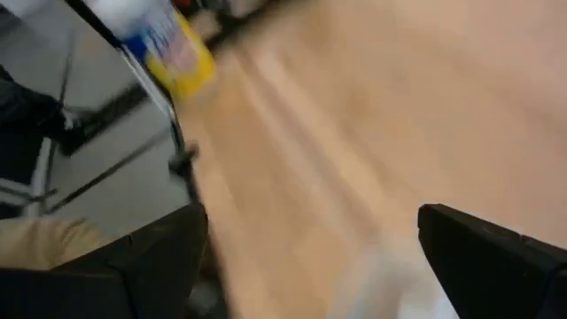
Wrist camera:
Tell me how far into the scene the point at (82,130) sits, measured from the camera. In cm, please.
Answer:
Somewhere near 64.6 centimetres.
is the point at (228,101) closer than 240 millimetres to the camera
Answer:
No.
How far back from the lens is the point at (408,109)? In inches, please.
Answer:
14.2 inches or so.
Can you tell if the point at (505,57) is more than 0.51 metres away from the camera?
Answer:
No.
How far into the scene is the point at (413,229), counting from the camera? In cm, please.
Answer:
About 29.2 centimetres.
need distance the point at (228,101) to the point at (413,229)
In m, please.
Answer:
About 0.369 metres apart.
